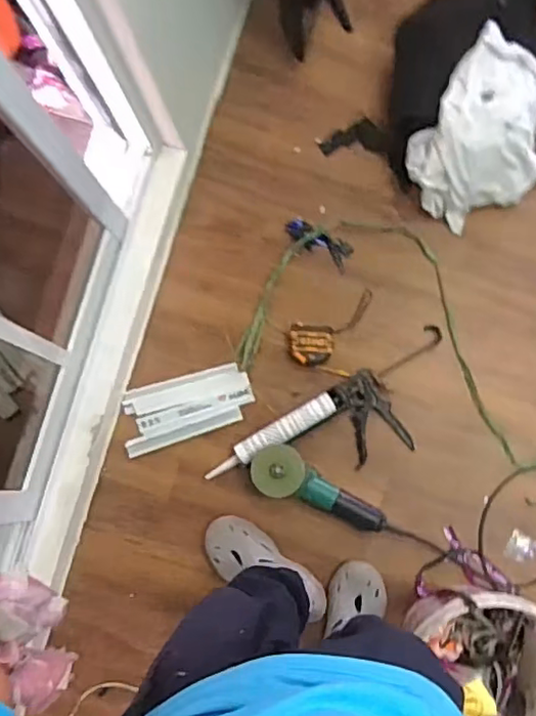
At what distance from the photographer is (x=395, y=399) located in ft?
4.241

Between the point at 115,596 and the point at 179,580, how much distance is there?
13.2 centimetres

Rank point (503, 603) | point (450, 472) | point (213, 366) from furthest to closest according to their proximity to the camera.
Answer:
point (213, 366), point (450, 472), point (503, 603)

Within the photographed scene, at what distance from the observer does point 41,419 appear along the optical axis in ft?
4.166

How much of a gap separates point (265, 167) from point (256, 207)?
87 mm

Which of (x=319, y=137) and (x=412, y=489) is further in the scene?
(x=319, y=137)

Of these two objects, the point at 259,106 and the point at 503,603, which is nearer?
the point at 503,603

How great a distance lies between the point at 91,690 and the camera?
4.106 ft

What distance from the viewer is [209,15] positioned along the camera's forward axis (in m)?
1.393

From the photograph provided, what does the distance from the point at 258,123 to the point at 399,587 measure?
1007 mm

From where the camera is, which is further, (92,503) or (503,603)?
(92,503)

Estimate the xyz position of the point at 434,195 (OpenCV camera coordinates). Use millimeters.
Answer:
(349, -318, 1338)

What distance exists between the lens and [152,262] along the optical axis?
1407 millimetres

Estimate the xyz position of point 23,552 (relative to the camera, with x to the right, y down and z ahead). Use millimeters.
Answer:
(-461, 385, 1255)

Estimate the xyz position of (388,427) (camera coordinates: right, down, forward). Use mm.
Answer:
(254, 151, 1288)

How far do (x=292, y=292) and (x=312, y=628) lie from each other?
0.693 m

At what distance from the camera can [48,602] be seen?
2.118 feet

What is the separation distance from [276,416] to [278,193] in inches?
18.43

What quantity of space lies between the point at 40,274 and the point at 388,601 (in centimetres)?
105.3

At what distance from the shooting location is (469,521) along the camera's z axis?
1.236 meters

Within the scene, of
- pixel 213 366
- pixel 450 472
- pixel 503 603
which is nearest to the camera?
pixel 503 603

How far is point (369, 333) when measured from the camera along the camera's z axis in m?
1.342

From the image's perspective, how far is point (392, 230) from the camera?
4.571 feet
